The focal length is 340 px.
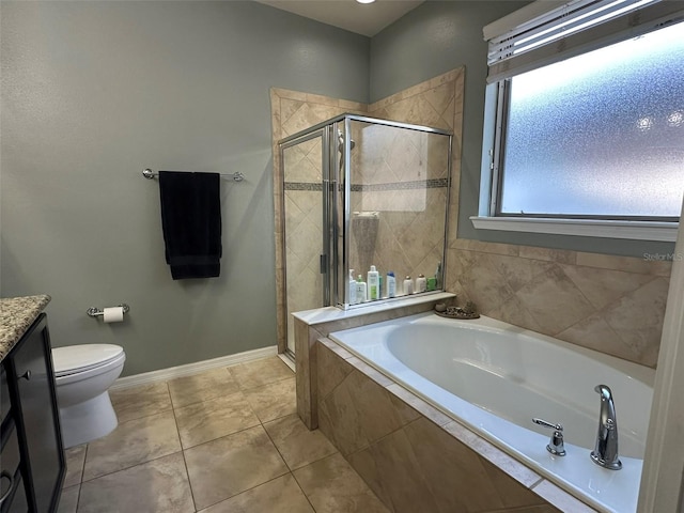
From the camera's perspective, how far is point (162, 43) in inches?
85.0

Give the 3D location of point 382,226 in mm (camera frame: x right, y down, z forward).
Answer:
(278, -211, 2379)

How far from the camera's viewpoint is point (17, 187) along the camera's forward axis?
6.21 ft

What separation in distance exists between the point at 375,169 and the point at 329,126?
0.46m

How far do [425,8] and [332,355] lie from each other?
237 cm

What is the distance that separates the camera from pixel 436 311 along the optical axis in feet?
7.33

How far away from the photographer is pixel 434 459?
1.17 metres

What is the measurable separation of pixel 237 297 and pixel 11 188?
4.68 ft

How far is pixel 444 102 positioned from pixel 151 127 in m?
1.91

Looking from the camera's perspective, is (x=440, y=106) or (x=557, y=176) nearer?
(x=557, y=176)

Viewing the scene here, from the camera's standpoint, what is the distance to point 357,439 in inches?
61.8

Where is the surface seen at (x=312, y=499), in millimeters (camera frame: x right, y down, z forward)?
(-125, 1032, 1457)

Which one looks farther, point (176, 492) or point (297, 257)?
point (297, 257)

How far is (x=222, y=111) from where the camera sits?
2387 millimetres

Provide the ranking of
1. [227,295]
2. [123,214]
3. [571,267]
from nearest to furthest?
[571,267] → [123,214] → [227,295]

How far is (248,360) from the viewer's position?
271 cm

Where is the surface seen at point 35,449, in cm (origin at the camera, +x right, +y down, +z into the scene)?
(-98, 62, 110)

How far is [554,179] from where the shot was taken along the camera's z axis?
73.9 inches

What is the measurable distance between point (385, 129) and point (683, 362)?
199cm

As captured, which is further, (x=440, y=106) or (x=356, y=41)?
(x=356, y=41)

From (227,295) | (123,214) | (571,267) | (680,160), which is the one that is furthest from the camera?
(227,295)

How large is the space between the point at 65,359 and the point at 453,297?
7.41 feet

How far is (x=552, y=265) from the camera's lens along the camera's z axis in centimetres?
180
